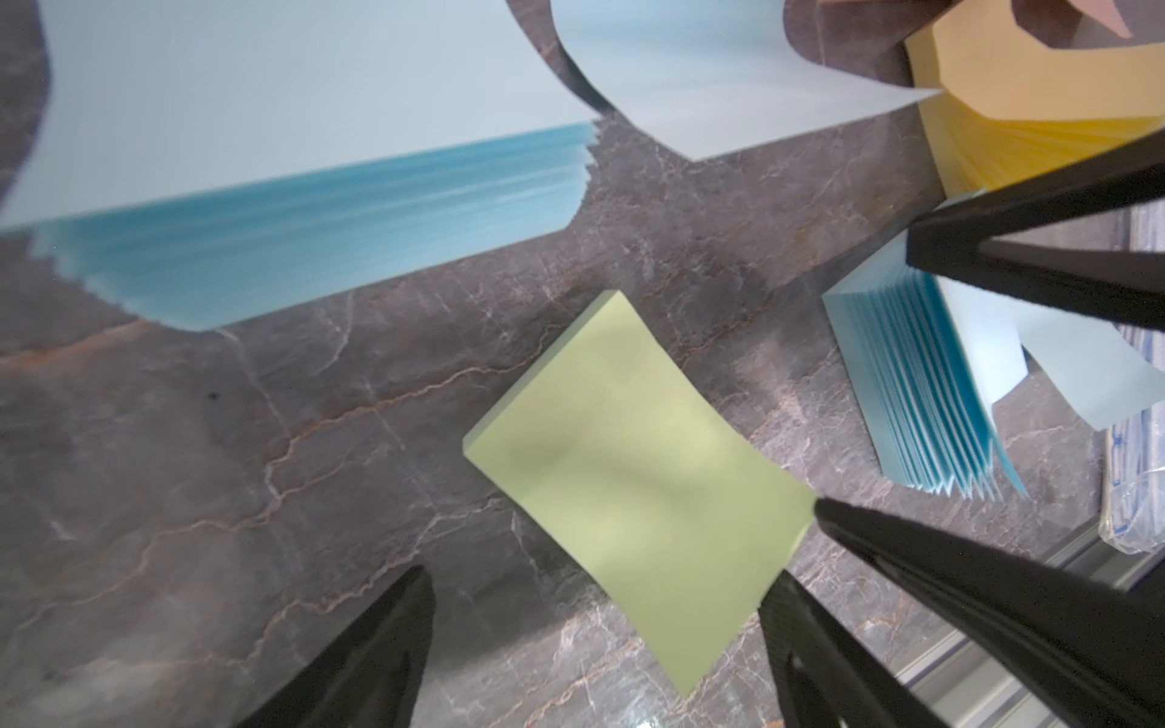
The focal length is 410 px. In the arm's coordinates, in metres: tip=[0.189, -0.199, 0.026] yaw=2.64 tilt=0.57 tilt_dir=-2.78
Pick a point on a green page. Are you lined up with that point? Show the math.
Green page: at (592, 478)
Going straight down, the gripper lands at: (567, 553)
Offset right in the picture ≈ 0.002 m
Offset up in the picture ≈ 0.024 m
Picture right, in the arm's axes = (cos(yaw), sin(yaw)) = (cos(2.64), sin(2.64)) = (-0.877, 0.481)
Picture up, in the arm's axes = (-sin(yaw), cos(yaw)) = (-0.481, -0.877)
Move = offset right × picture right + offset up × picture up = 0.002 × (-0.877, 0.481) + 0.024 × (-0.481, -0.877) = (-0.013, -0.020) m
New position = tip + move = (0.189, -0.199) + (-0.013, -0.020) = (0.176, -0.219) m
Distance to move = √((-0.013)² + (-0.020)²) = 0.024 m
Lined up (within 0.02 m)? 0.024 ≥ 0.02, so no
